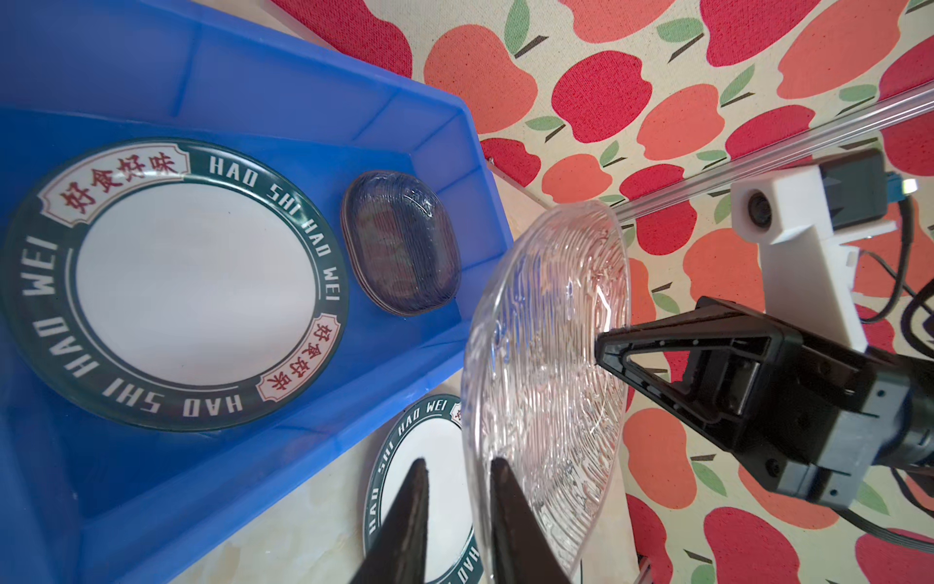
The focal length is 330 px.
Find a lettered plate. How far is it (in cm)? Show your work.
Position in the image: (173, 286)
Edge pixels: (164, 429), (185, 140)
Span in pixels = √((185 − 164)² + (429 − 140)²) = 290 px
Physical span ≈ 16.9 cm
Depth = focal length × physical span ÷ span in pixels = 330 × 16.9 ÷ 290 = 19.2 cm
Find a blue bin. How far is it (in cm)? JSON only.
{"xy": [121, 500], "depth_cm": 17.6}
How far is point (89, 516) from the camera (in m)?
0.167
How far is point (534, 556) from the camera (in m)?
0.060
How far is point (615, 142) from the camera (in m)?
0.624
